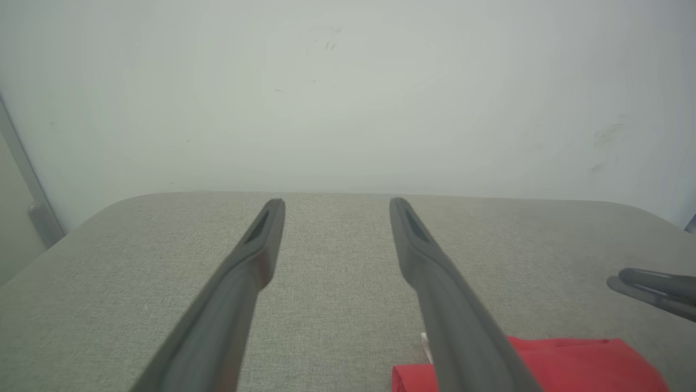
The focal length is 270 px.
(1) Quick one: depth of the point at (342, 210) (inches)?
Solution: 17.5 in.
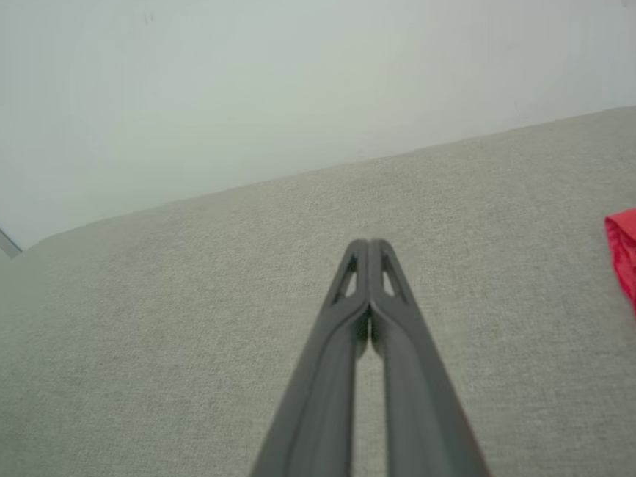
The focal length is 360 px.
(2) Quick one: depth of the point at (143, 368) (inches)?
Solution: 11.9 in.
